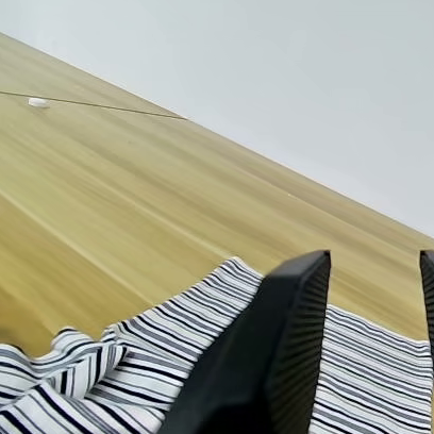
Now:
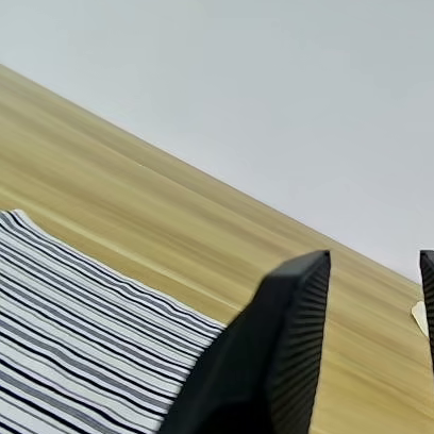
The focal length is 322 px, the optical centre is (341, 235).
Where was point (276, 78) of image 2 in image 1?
[407, 93]
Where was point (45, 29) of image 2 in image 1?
[207, 87]
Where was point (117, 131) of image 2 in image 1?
[266, 168]
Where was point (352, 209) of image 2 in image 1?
out of view
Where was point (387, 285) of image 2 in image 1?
out of view
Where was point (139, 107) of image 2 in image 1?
[282, 145]
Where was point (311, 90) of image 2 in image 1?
out of view
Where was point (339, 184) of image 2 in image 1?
out of view
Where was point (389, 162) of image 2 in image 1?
out of view
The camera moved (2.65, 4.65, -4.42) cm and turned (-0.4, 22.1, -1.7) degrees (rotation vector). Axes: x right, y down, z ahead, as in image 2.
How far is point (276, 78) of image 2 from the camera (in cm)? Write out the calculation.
Same point in image 1: (407, 93)
Lens distortion: small
With the camera's turn undone = (407, 93) rotated by (0.4, -22.1, 1.7) degrees = (286, 91)
Shift in y = 91 − 78 = 13 px
Pixels from centre = 91 − 235 = -144 px
Depth = (focal length × move down − pixels from centre × move ahead) / shift = (322 × 4.65 − (-144) × (-4.42)) / 13 = (1497.3 − 636.48) / 13 = 860.82 / 13 = 66.2 cm
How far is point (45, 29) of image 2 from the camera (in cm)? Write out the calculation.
Same point in image 1: (207, 87)
Lens distortion: too large to triangulate
Depth by eye ≈ 61.6 cm
